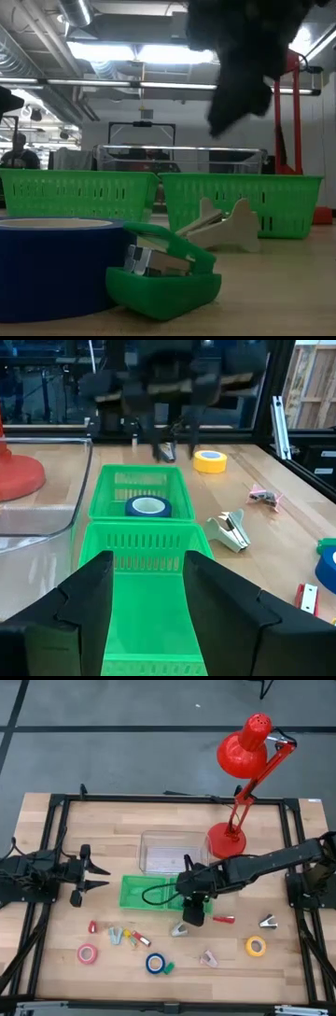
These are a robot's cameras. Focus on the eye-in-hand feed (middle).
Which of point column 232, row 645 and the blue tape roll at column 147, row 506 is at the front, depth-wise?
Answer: Point column 232, row 645
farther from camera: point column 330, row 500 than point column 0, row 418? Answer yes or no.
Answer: Yes
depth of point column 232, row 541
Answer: About 38.6 centimeters
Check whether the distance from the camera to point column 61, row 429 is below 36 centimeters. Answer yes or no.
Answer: No
